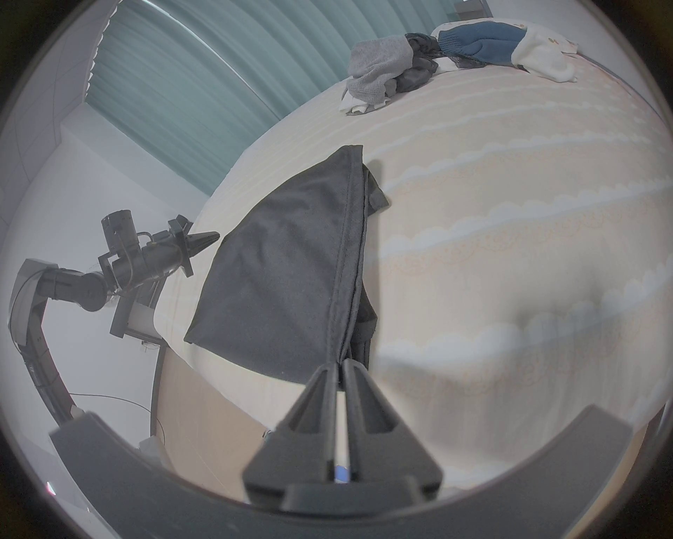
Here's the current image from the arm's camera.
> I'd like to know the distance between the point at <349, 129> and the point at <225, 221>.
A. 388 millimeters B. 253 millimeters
A. 388 millimeters
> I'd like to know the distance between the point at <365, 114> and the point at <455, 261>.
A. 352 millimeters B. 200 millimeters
A. 352 millimeters
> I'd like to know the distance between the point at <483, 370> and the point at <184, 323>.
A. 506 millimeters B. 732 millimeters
A. 506 millimeters
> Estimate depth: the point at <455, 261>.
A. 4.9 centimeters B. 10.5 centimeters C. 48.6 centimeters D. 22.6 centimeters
B. 10.5 centimeters
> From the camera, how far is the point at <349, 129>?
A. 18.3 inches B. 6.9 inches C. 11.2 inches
C. 11.2 inches
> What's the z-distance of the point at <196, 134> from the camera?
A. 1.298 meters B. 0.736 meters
A. 1.298 meters
